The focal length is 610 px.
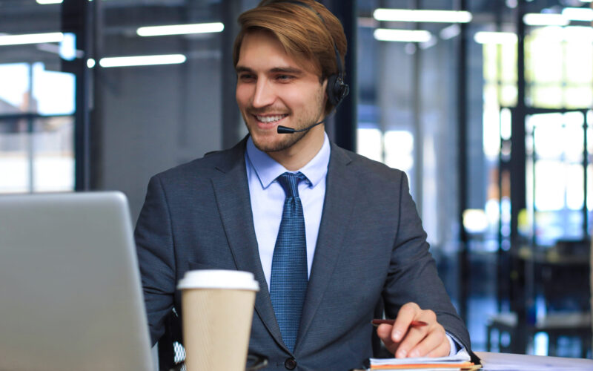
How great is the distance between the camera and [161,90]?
3.09 m

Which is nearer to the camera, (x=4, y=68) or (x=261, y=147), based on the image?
(x=261, y=147)

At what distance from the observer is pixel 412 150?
6551 mm

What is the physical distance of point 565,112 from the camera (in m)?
5.34

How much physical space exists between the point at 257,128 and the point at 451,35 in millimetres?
5654

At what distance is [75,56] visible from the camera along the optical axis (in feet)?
9.65

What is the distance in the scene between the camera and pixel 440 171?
6574 mm

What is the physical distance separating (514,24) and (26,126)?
203 inches

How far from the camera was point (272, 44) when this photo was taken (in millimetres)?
1402

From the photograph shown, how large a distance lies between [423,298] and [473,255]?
17.9 ft

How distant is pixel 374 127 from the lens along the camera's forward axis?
6.37 metres

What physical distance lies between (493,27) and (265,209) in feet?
19.2

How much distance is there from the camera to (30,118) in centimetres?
303

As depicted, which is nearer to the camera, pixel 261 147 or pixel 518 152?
pixel 261 147

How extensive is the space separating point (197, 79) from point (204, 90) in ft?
0.22

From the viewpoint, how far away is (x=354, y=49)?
9.53 feet

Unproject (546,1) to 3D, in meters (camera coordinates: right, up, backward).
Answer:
(2.58, 1.89, -6.26)

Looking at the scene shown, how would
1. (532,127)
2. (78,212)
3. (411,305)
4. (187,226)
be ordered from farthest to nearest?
(532,127), (187,226), (411,305), (78,212)

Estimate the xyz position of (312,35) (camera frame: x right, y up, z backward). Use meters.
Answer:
(0.04, 0.35, -1.43)

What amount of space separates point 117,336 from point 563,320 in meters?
5.22

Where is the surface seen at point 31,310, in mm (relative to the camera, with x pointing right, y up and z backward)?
(-303, -143, -694)

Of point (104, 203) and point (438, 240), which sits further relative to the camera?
point (438, 240)

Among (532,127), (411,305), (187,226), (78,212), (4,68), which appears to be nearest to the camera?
(78,212)
